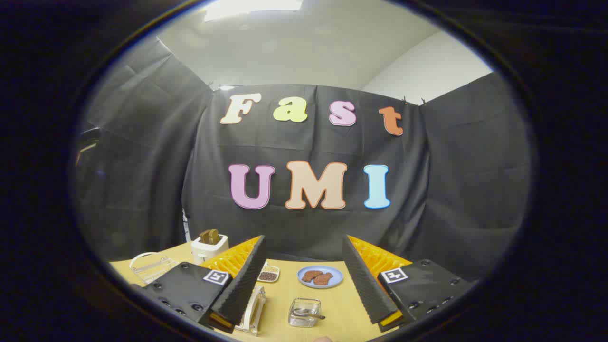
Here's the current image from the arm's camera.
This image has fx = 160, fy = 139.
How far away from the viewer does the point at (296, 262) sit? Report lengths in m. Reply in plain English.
The camera is 0.730 m from the point at (296, 262).
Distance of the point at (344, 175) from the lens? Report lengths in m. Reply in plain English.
It's roughly 0.949 m from the lens.
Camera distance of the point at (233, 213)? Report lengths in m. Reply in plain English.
Close to 0.899 m.
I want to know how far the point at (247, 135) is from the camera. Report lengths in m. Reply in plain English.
1.011 m or so.
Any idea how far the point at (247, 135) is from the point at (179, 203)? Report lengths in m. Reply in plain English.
I get 0.779 m.
